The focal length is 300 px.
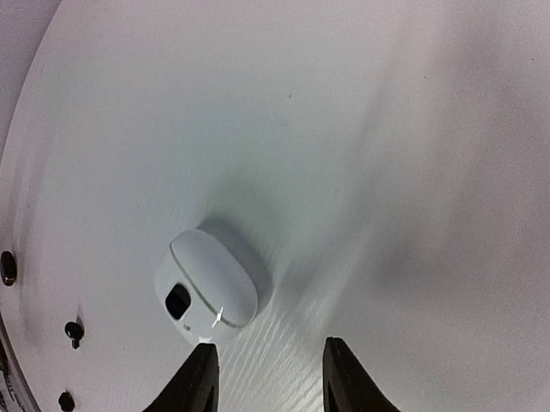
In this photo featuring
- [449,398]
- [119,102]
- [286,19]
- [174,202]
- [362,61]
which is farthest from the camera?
[119,102]

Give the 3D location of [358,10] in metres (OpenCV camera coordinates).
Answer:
(0.044, -0.096, 0.118)

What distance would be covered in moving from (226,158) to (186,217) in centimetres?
4.0

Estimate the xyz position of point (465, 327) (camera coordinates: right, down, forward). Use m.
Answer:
(0.074, 0.046, 0.088)

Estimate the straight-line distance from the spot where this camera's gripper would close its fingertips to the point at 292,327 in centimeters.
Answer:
3.1

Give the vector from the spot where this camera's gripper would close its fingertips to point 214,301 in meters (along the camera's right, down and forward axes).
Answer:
(-0.022, -0.013, 0.022)

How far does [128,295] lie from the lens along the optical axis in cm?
17.9

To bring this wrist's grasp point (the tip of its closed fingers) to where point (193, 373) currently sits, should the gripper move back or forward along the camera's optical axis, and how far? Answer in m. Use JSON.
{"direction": "back", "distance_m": 0.020}

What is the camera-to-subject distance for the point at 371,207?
11.1 cm

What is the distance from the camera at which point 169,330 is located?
0.157m

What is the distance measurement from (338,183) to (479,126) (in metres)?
0.064

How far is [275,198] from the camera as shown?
132mm

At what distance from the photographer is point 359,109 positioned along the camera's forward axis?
0.381ft

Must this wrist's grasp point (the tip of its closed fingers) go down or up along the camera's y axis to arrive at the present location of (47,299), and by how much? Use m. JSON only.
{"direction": "down", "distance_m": 0.054}

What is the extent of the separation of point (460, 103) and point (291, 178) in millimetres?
79

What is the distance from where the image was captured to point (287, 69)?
0.135 m

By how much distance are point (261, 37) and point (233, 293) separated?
0.132 metres

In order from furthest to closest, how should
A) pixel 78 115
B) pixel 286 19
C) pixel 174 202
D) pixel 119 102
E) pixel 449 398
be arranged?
1. pixel 78 115
2. pixel 119 102
3. pixel 174 202
4. pixel 286 19
5. pixel 449 398

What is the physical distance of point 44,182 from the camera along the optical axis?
28.2 cm

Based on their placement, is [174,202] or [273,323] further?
[174,202]

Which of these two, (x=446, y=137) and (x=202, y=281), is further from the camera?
(x=202, y=281)

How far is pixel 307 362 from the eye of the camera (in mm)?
117

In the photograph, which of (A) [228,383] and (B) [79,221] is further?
(B) [79,221]

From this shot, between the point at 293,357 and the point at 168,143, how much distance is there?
5.41 inches

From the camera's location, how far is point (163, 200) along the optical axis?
16.7 centimetres

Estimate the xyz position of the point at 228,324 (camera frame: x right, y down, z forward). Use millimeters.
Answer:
(-17, 50, 116)

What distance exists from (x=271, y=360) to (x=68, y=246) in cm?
22.0
